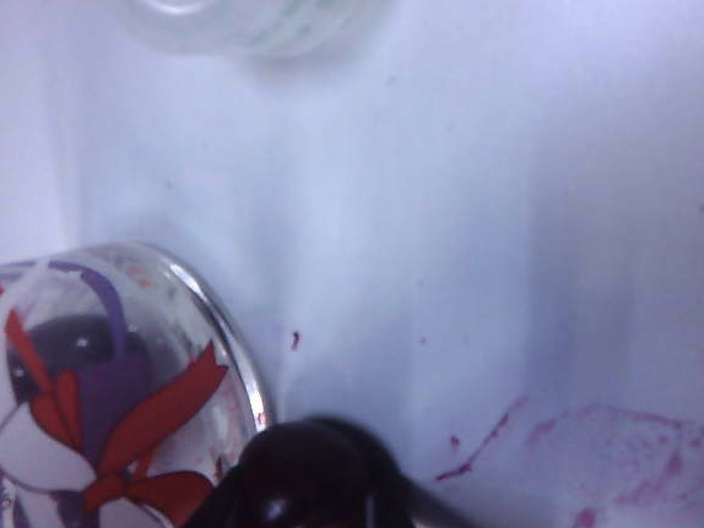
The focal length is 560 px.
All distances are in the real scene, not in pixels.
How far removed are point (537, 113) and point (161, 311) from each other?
2.76 inches

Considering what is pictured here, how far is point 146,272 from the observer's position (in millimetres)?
106

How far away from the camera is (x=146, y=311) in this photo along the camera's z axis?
0.097 metres

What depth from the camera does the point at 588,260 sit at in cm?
6.8

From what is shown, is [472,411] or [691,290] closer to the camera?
[691,290]

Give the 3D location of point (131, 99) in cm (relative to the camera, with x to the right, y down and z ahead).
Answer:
(-4.6, -3.4, 11.7)

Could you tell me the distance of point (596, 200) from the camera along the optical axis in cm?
6.6

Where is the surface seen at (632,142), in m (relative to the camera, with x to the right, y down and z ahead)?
(0.031, -0.013, 0.062)

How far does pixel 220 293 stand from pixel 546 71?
75 mm

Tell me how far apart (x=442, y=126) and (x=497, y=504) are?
0.188 ft

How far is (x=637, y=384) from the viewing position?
2.70 inches

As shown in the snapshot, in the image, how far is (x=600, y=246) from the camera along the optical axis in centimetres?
6.7

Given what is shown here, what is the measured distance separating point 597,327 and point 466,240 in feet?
0.066

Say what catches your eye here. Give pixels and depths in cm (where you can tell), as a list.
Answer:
- glass (93, 402)
- glossy dark cherry (317, 474): 8.7 cm

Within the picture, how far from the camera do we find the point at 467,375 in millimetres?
83

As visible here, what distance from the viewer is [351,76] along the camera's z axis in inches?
3.19

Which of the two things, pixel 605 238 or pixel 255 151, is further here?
pixel 255 151

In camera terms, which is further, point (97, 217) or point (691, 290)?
point (97, 217)
